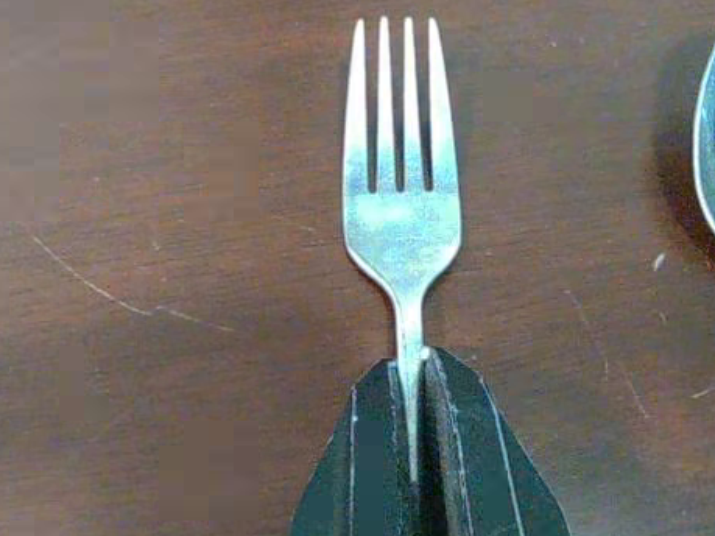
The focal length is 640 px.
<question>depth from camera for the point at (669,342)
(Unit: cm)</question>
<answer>Approx. 11.2 cm</answer>
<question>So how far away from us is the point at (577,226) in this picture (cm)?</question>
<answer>Approx. 12.2 cm</answer>
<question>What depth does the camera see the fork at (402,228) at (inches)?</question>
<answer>Approx. 4.4 in</answer>
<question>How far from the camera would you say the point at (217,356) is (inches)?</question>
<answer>Approx. 4.6 in</answer>
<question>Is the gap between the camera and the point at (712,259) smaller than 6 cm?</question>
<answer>No</answer>
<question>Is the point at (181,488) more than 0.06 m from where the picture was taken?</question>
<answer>Yes</answer>
